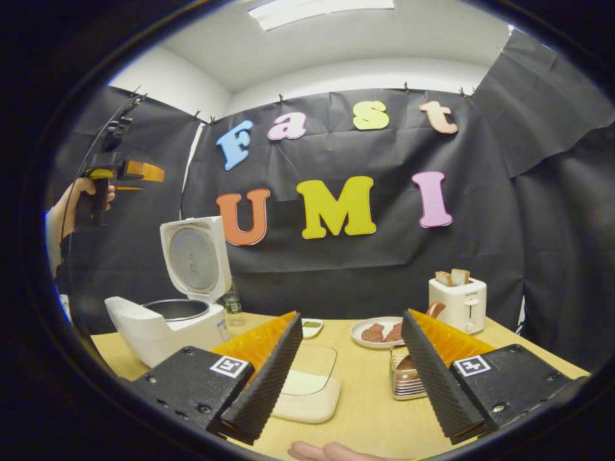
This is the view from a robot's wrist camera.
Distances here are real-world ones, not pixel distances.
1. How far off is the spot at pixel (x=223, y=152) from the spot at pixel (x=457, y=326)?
1.466 m
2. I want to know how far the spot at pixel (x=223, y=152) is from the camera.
1.153 m
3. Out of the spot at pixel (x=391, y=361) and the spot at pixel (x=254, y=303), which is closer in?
the spot at pixel (x=391, y=361)
